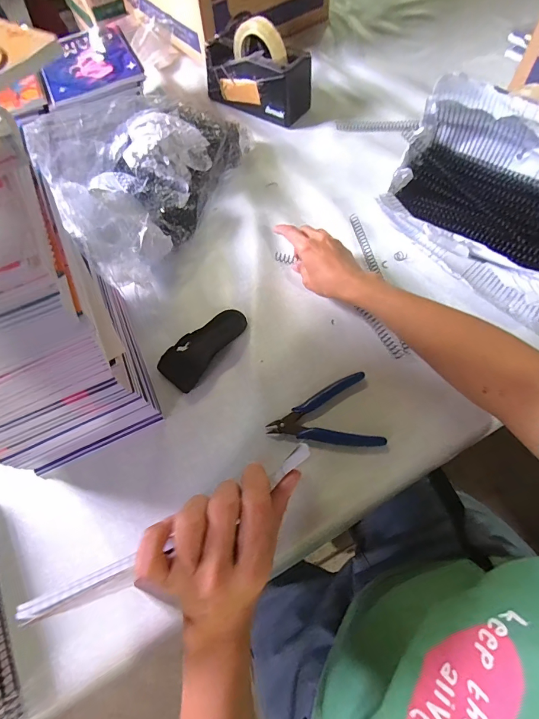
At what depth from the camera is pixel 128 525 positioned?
0.367 m

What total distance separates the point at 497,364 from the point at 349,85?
665 mm

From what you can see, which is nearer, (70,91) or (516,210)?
(516,210)

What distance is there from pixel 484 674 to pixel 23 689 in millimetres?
366

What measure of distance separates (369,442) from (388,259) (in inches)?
10.40

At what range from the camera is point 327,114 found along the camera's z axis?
659 mm

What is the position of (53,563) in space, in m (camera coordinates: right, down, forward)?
(-0.213, 0.201, 0.355)

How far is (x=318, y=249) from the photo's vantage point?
42.5cm

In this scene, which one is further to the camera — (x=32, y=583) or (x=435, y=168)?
(x=435, y=168)

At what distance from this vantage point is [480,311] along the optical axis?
1.443 feet

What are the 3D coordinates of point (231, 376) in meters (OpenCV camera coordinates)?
(-0.045, 0.021, 0.433)

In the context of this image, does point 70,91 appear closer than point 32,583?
No

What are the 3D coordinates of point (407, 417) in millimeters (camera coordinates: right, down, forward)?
(148, 62, 386)

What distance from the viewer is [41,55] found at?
0.186 metres

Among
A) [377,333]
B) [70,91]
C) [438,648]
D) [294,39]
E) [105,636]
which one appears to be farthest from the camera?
[294,39]

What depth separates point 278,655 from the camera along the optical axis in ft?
1.399

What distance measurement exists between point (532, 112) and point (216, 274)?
432 millimetres

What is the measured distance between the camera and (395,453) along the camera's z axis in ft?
1.222

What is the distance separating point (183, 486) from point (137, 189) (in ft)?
1.295

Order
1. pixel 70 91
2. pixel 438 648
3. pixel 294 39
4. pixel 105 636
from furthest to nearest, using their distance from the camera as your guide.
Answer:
pixel 294 39
pixel 70 91
pixel 105 636
pixel 438 648

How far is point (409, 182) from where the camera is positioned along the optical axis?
1.632ft

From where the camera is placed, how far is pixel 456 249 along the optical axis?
46.2 cm

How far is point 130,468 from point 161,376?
109 millimetres
